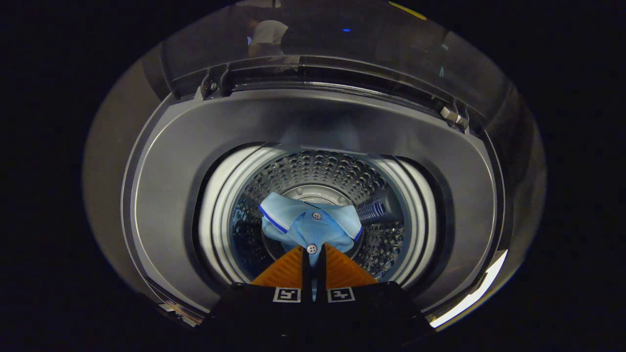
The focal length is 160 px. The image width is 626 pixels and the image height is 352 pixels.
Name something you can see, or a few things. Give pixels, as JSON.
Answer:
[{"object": "steel drum", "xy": [323, 171]}, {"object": "lid glass", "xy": [266, 34]}, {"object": "top-loading washing machine", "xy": [313, 122]}, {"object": "light blue collared shirt", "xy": [305, 223]}, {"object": "white plastic ring", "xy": [215, 205]}]

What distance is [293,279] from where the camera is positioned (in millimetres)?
91
